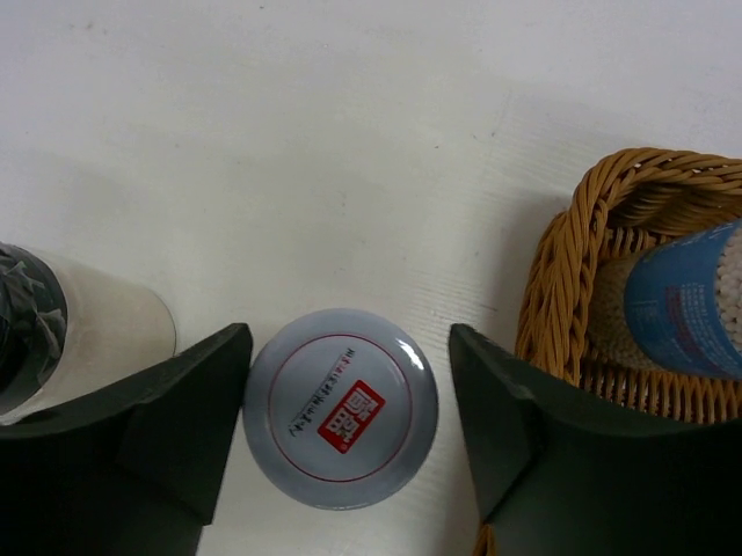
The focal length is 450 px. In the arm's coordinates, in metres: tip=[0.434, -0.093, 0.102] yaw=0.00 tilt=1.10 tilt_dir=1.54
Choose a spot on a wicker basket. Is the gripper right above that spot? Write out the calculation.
Wicker basket: pixel (645, 197)
Spot straight below the gripper: (348, 334)
Gap right in the image: about 0.137 m
Gap up in the image: about 0.067 m
Image right, in the arm's axes = (cos(yaw), sin(yaw)) = (cos(0.00), sin(0.00)) = (1.000, 0.000)
Image up, in the arm's axes = (-sin(yaw), cos(yaw)) = (0.000, 1.000)
Move = gap right * image right + gap up * image up = 0.137 * (1.000, 0.000) + 0.067 * (0.000, 1.000) = (0.137, 0.067) m
Target = tip + move = (0.434, -0.093) + (0.137, 0.067) = (0.571, -0.026) m
Length of the move = sqrt(0.137^2 + 0.067^2) = 0.153 m
Lined up (within 0.02 m)? 0.153 >= 0.02, so no
